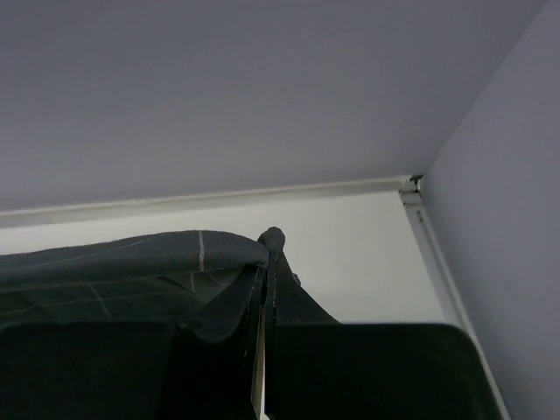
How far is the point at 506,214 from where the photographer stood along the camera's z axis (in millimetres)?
474

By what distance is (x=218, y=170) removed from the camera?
58.5cm

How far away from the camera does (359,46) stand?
411 millimetres

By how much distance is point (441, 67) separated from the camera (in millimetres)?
459

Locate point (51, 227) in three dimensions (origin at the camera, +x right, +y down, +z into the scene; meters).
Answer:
(-0.376, 0.025, 0.558)

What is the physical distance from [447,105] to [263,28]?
12.41 inches

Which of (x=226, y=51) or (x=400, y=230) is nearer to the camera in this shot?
(x=226, y=51)

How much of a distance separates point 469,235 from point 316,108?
32.1 cm

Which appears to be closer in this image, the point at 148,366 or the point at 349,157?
the point at 148,366

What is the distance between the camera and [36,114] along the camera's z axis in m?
0.425

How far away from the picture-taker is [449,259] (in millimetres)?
597

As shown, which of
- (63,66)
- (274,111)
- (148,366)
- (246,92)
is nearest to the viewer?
(148,366)

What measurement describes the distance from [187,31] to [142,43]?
51 millimetres

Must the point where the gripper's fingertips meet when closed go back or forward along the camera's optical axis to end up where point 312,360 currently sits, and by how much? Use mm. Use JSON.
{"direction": "back", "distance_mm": 118}

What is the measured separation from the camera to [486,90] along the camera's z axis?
0.479 metres

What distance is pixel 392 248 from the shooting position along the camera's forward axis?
58.4 centimetres

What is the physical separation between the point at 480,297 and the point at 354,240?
215 millimetres

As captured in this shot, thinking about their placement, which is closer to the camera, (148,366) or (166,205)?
(148,366)

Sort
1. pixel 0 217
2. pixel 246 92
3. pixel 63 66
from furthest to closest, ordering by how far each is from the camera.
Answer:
pixel 0 217
pixel 246 92
pixel 63 66

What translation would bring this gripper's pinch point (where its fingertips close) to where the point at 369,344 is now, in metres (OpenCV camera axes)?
(0.014, -0.007, -0.117)

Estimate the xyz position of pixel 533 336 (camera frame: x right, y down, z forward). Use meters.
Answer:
(0.331, 0.163, 0.450)

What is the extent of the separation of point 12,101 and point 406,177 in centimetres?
62.1

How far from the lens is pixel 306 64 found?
42.2cm

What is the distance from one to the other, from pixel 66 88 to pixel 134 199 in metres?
0.236

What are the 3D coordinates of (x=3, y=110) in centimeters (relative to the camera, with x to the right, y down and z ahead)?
(-33.6, -12.3, 41.4)

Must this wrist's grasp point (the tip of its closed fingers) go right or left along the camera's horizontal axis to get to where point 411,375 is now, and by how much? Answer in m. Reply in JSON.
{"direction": "right", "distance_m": 0.017}

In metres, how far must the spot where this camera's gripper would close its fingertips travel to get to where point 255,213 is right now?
0.449
